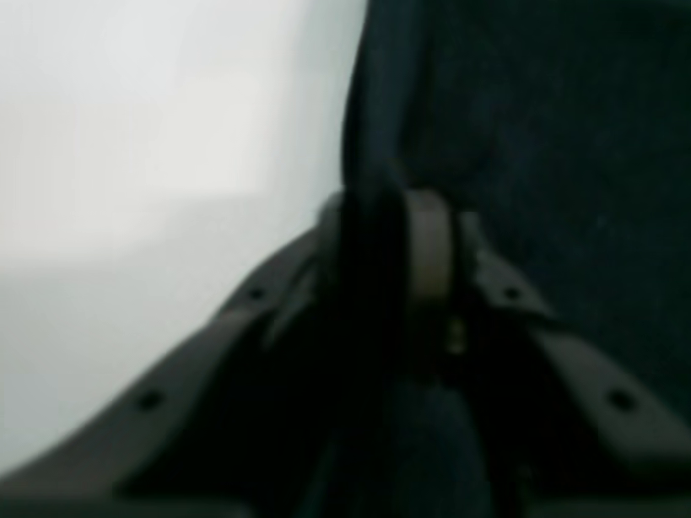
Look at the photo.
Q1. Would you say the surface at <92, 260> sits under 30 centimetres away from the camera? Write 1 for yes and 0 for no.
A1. 1

